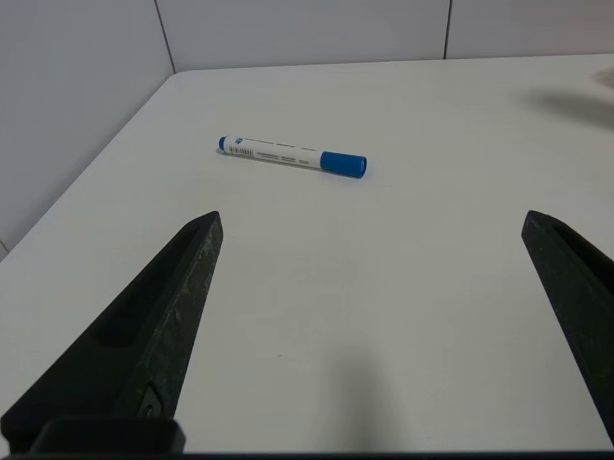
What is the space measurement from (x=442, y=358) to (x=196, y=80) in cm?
50.8

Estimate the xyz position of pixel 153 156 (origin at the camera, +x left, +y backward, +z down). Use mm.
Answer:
(147, -408, -70)

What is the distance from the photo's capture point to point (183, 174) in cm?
37.7

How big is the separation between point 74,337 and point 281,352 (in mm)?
120

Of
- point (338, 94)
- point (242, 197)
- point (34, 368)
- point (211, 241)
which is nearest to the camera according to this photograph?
point (211, 241)

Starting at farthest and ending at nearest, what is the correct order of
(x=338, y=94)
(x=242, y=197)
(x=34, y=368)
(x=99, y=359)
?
(x=338, y=94) → (x=242, y=197) → (x=34, y=368) → (x=99, y=359)

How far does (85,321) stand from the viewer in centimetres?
25.0

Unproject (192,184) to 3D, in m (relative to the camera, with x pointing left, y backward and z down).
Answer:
(0.098, -0.361, -0.039)

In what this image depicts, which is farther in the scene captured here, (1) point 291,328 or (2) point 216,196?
(2) point 216,196

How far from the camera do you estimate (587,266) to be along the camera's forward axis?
91 mm

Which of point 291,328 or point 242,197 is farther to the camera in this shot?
point 242,197

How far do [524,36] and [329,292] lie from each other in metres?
0.53

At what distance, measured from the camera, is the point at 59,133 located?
1.241 feet

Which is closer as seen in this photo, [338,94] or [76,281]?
[76,281]

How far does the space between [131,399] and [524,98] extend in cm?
51.3

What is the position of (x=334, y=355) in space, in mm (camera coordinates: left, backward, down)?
(-14, -215, 66)

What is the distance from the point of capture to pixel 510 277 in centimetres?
24.6

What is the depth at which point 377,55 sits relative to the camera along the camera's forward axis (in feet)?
1.94

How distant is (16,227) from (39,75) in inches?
5.05

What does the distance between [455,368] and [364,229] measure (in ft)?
0.40

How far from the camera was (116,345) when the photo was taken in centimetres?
7.8

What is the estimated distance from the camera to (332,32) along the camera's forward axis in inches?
22.81

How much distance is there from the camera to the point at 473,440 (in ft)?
0.57
